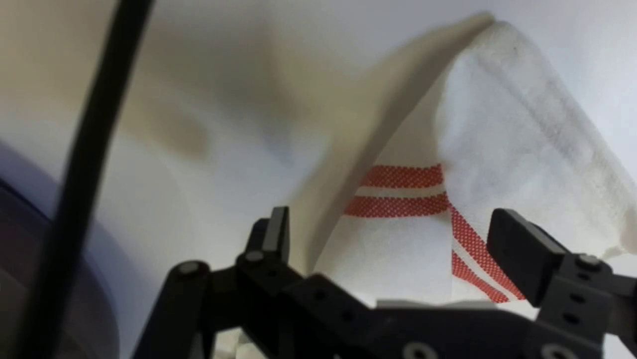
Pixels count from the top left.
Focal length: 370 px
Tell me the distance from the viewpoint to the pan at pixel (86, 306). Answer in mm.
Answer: 218 millimetres.
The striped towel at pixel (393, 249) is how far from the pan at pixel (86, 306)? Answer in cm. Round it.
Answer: Roughly 18 centimetres in a straight line.
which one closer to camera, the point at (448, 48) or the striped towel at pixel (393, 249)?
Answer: the point at (448, 48)
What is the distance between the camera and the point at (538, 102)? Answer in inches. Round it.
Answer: Looks like 6 inches.
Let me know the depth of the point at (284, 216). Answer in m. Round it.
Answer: Estimated at 0.15 metres.
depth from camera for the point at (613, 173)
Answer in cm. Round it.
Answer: Depth: 18 centimetres.
